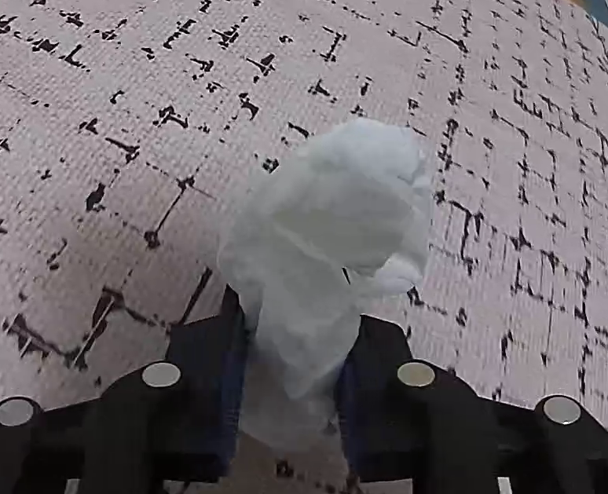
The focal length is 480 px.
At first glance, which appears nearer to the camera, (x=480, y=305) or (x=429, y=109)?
(x=480, y=305)

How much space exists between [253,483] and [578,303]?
14.6cm

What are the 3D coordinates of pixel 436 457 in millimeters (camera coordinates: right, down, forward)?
(19, 32, 65)

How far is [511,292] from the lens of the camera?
171 millimetres

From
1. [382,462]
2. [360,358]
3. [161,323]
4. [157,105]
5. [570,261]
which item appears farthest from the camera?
[570,261]

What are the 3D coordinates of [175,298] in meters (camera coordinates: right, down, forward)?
(-0.035, 0.015, 0.131)

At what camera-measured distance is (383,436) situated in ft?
0.245

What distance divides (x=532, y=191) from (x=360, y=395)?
157mm

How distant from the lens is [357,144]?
0.295 ft

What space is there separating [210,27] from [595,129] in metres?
0.228

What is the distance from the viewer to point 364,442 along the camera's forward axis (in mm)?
74

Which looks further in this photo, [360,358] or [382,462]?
[360,358]

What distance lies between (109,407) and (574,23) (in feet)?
1.342

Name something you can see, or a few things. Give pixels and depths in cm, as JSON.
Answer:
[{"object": "crumpled white tissue", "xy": [332, 226], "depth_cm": 9.6}, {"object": "patterned pink table mat", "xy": [10, 53], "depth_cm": 14.6}]

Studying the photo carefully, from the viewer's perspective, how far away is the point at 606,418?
158 millimetres

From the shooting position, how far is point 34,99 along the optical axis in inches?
5.59

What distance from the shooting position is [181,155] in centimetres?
15.2

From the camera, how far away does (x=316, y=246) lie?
9.8 cm
